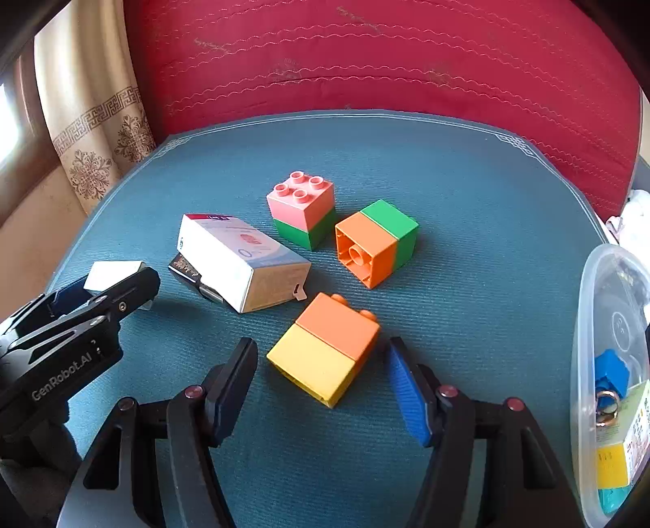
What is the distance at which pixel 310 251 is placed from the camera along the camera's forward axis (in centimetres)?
17.1

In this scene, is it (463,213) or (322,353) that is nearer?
(322,353)

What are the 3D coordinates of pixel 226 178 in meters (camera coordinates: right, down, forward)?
(-0.107, -0.114, 0.255)

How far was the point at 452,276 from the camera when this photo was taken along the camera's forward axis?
0.481 ft

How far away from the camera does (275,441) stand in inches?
3.97

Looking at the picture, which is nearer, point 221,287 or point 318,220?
point 221,287

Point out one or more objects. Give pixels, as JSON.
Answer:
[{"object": "blue brick", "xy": [612, 370]}]

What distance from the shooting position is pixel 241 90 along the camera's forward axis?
1.339 feet

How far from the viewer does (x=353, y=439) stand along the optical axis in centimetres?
9.9

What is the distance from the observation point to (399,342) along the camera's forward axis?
0.11 metres

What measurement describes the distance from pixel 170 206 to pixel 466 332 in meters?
0.30

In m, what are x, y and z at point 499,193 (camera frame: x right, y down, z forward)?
(0.185, -0.087, 0.199)

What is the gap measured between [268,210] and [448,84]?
482 millimetres

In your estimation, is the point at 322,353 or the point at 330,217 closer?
the point at 322,353

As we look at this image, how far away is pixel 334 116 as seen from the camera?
0.36 metres

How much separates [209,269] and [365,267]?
8.8 centimetres

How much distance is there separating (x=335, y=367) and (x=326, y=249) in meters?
0.10

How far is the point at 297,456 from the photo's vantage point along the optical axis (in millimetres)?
96
